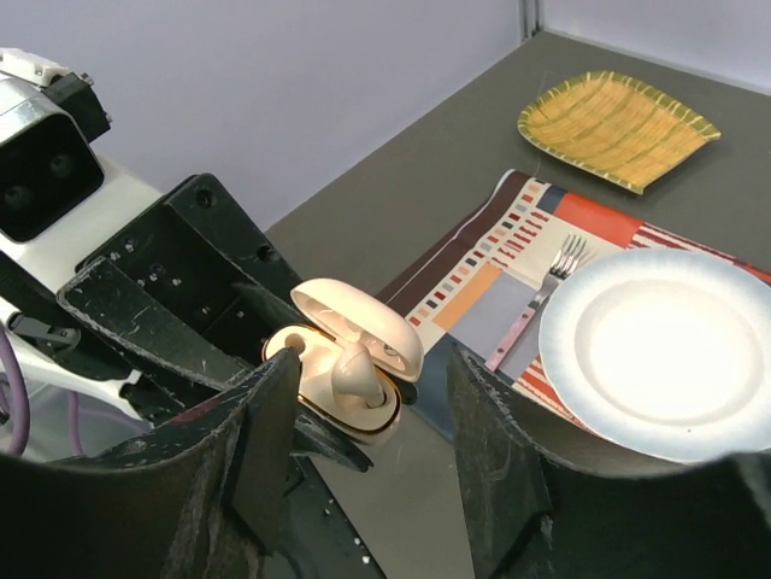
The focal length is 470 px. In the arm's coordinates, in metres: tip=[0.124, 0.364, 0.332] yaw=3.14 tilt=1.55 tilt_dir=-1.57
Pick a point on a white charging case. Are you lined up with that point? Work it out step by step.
White charging case: at (349, 316)
Spot straight below the gripper: (381, 373)
Offset right in the picture ≈ -0.006 m
Offset up in the picture ≈ 0.012 m
Picture right, in the arm's axes = (cos(yaw), sin(yaw)) = (cos(3.14), sin(3.14)) = (-1.000, 0.002)
Picture up, in the arm's axes = (-sin(yaw), cos(yaw)) = (-0.002, -1.000)
Move = offset right · picture right + offset up · picture up = -0.006 · (-1.000, 0.002) + 0.012 · (-0.002, -1.000) = (0.006, -0.012) m
Target = tip + move = (0.124, 0.364) + (0.006, -0.012) = (0.130, 0.352) m
Length of the move = √(0.006² + (-0.012)²) = 0.013 m
Lined up (within 0.02 m)? 0.013 < 0.02, so yes
